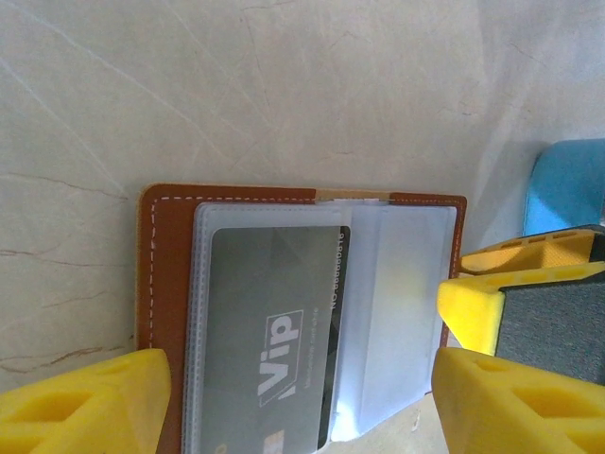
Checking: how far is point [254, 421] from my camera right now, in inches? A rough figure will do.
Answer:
5in.
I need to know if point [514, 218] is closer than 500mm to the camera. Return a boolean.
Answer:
True
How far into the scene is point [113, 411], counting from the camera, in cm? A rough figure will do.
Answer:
7cm.
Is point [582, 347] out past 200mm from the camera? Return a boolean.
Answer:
False
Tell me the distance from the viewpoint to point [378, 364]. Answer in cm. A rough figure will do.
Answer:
16cm.
